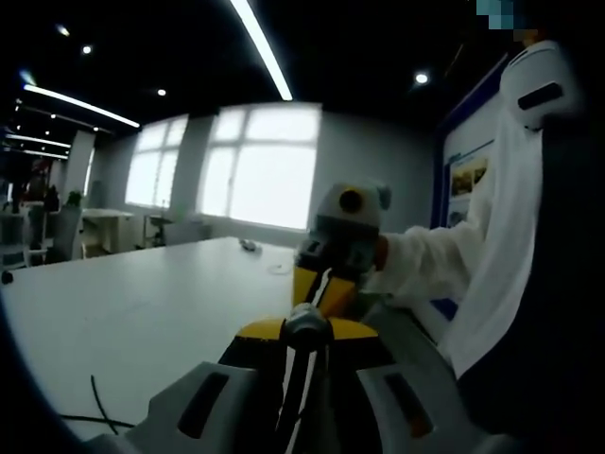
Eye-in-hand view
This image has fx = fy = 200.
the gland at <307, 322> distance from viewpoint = 89mm
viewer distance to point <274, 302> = 757mm
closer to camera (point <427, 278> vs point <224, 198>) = point <427, 278>
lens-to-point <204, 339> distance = 423mm
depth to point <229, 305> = 651mm
